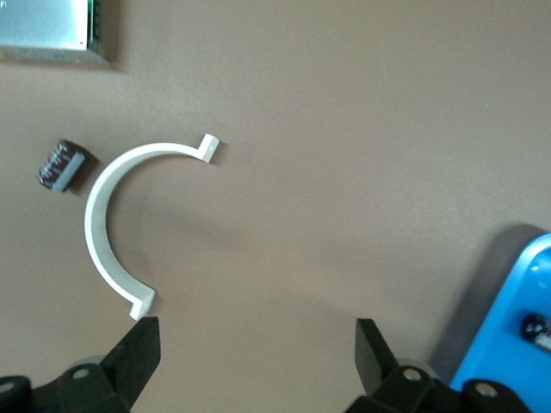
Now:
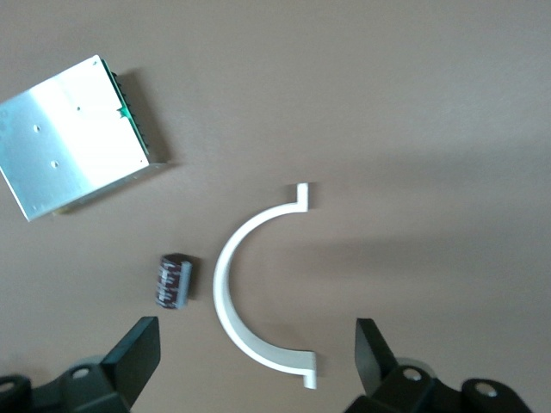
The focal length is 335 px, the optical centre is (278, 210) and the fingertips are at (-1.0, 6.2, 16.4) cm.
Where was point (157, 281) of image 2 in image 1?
[47, 157]
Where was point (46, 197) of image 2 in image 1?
out of view
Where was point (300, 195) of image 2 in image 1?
[204, 144]
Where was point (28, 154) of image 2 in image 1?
out of view
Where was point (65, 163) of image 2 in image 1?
[12, 10]
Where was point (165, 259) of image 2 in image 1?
[64, 143]
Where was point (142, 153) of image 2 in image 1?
[85, 37]
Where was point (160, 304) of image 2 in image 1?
[39, 178]
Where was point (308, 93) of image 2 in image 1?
[256, 66]
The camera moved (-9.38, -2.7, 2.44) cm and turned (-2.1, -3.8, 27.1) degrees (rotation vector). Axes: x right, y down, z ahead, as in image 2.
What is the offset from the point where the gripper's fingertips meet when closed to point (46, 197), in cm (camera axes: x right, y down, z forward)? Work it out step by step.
Same point in image 1: out of view, so can't triangulate
Depth by eye ≈ 29.7 cm
Right of the camera ≈ -20.8 cm
Down from the camera ≈ -1.1 cm
From the fingertips = (right, down, depth) − fingertips = (-20.8, -1.1, 29.7) − (-1.0, 6.2, 16.4) = (-19.8, -7.3, 13.3) cm
Between the fingers? no
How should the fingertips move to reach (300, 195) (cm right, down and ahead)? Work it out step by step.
Same point in image 1: (204, 144)
Lens distortion: small
Without the rotation = (204, 144) rotated by (2.1, 3.8, -27.1) degrees = (201, 168)
Shift in x = 201 − 300 = -99 px
Pixels from centre = 201 − 278 = -77 px
Depth = (focal length × move right − pixels from centre × move ahead) ÷ shift = (335 × (-9.38) − (-77) × 2.44) ÷ (-99) = (-3142.3 − (-187.88)) ÷ (-99) = -2954.42 ÷ (-99) = 29.8 cm
Right of the camera = (x − centre x) × depth ÷ focal length = (300 − 278) × 29.8 ÷ 335 = 2.0 cm
Down from the camera = (y − centre y) × depth ÷ focal length = (195 − 210) × 29.8 ÷ 335 = -1.3 cm
From the fingertips = (right, down, depth) − fingertips = (2.0, -1.3, 29.8) − (-1.0, 6.2, 16.4) = (3.0, -7.5, 13.4) cm
Between the fingers? no
